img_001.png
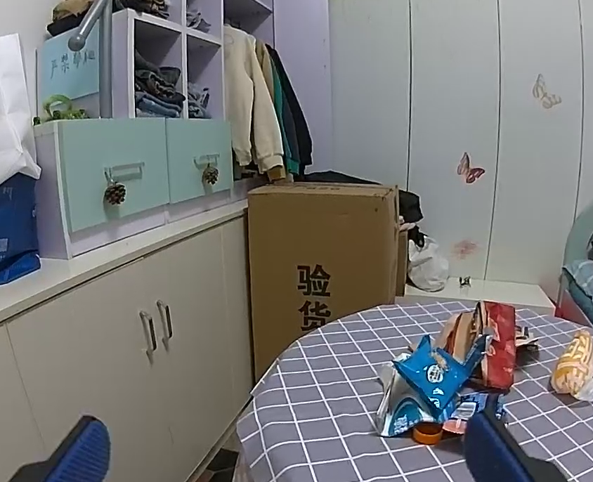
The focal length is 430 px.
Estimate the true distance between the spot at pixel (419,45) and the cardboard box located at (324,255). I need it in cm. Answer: 111 centimetres
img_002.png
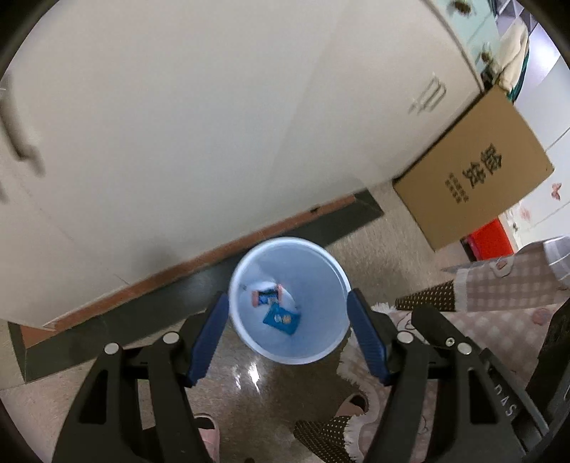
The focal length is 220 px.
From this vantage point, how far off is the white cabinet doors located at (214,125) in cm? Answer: 23 centimetres
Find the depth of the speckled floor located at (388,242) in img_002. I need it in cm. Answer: 91 centimetres
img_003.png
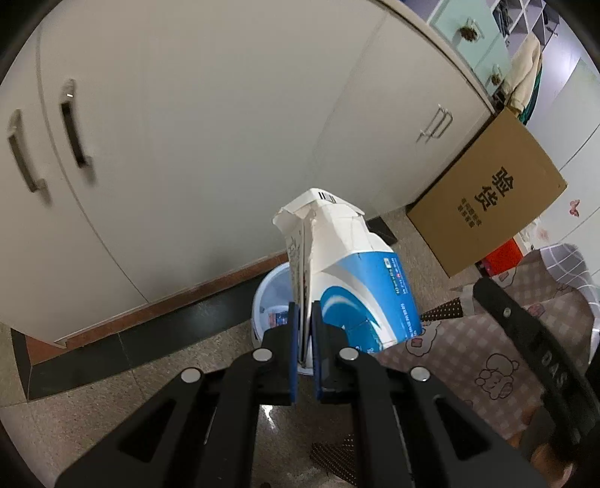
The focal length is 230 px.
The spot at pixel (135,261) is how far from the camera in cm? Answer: 35 centimetres
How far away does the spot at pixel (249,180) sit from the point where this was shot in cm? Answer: 36 centimetres
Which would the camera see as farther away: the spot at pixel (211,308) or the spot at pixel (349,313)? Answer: the spot at pixel (211,308)
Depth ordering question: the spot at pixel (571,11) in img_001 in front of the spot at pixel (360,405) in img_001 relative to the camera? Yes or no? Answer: no
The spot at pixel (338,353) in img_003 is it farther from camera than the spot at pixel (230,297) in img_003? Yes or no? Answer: no
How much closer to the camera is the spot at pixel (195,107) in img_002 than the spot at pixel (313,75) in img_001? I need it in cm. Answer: 164 centimetres
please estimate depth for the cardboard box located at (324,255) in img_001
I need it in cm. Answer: 132 centimetres
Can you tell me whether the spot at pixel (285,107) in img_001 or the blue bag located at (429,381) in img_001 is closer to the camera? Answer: the blue bag located at (429,381) in img_001
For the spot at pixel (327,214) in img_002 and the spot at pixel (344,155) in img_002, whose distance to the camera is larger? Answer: the spot at pixel (327,214) in img_002
